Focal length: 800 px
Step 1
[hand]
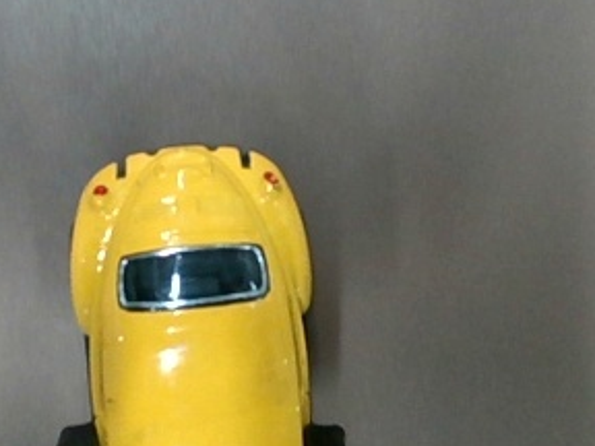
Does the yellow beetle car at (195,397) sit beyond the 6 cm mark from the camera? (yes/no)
yes

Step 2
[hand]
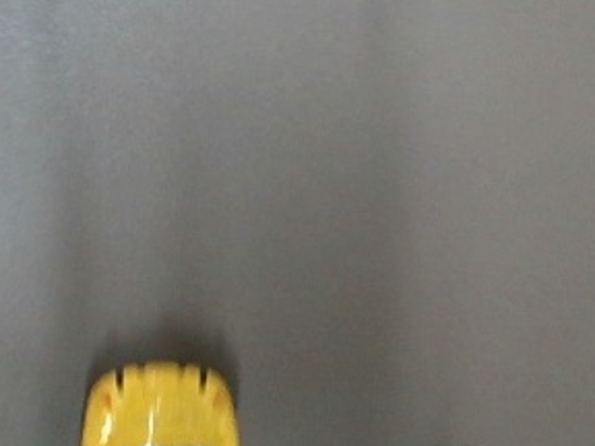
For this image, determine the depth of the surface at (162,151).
around 23.5 cm

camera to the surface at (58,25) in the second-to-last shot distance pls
around 16.2 cm

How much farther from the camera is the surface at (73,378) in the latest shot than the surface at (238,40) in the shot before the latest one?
7.4 cm

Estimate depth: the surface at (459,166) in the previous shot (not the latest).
around 17.6 cm

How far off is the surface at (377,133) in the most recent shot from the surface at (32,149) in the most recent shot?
around 10.4 cm

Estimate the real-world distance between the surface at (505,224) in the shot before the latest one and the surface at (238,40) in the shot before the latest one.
around 7.1 cm

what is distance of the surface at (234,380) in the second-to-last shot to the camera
around 14.8 cm

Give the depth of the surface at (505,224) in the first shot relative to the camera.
around 18.0 cm

